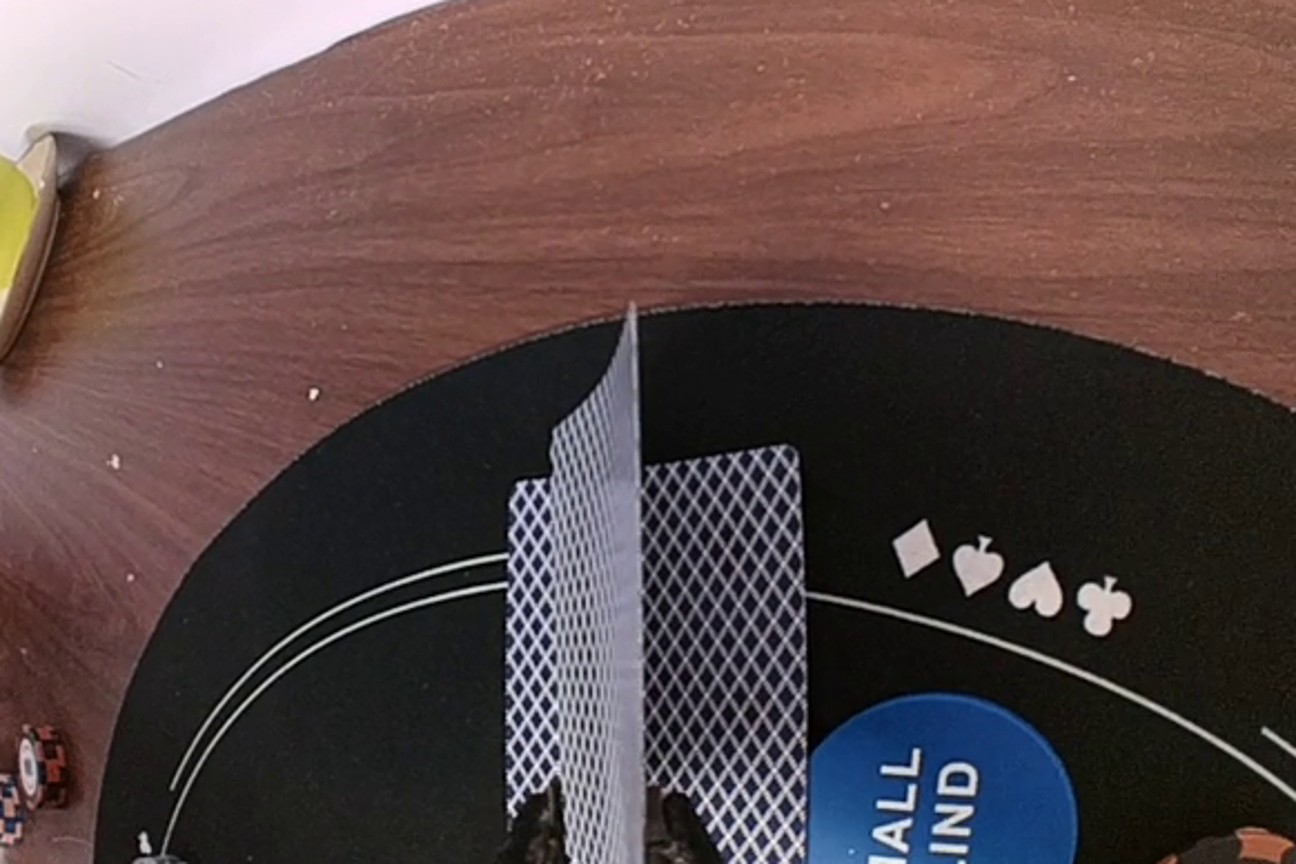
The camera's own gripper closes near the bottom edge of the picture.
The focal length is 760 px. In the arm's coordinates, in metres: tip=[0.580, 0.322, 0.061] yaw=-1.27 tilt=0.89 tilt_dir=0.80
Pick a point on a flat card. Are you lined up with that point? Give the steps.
Flat card: at (729, 649)
Where the gripper would land if lowered straight down: (712, 787)
Gap right in the picture ≈ 0.005 m
Gap up in the picture ≈ 0.024 m
Picture right, in the arm's axes = (cos(yaw), sin(yaw)) = (cos(-1.27), sin(-1.27)) = (0.296, -0.955)
Picture up, in the arm's axes = (-sin(yaw), cos(yaw)) = (0.955, 0.296)
Move = gap right × picture right + gap up × picture up = 0.005 × (0.296, -0.955) + 0.024 × (0.955, 0.296) = (0.024, 0.002) m
Target = tip + move = (0.580, 0.322) + (0.024, 0.002) = (0.604, 0.324) m
Distance to move = √(0.024² + 0.002²) = 0.024 m
Lined up (within 0.02 m)? 0.024 ≥ 0.02, so no
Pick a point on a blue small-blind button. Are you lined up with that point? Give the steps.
Blue small-blind button: at (940, 827)
Where the gripper would land if lowered straight down: (712, 787)
Gap right in the picture ≈ 0.041 m
Gap up in the picture ≈ -0.007 m
Picture right, in the arm's axes = (cos(yaw), sin(yaw)) = (cos(-1.27), sin(-1.27)) = (0.296, -0.955)
Picture up, in the arm's axes = (-sin(yaw), cos(yaw)) = (0.955, 0.296)
Move = gap right × picture right + gap up × picture up = 0.041 × (0.296, -0.955) + (-0.007) × (0.955, 0.296) = (0.005, -0.041) m
Target = tip + move = (0.580, 0.322) + (0.005, -0.041) = (0.585, 0.281) m
Distance to move = √(0.005² + (-0.041)²) = 0.041 m
Lined up (within 0.02 m)? 0.041 ≥ 0.02, so no
